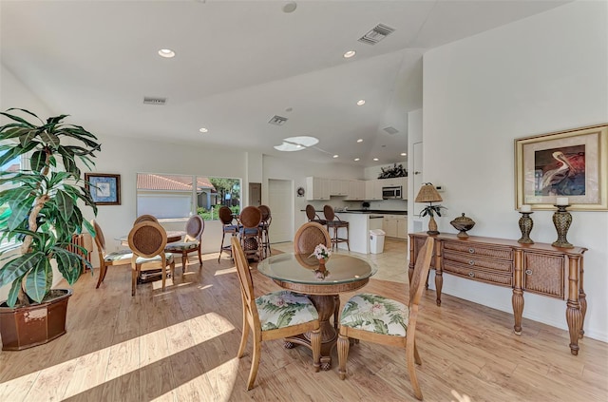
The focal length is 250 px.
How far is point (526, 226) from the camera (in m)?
2.527
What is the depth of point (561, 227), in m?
2.312
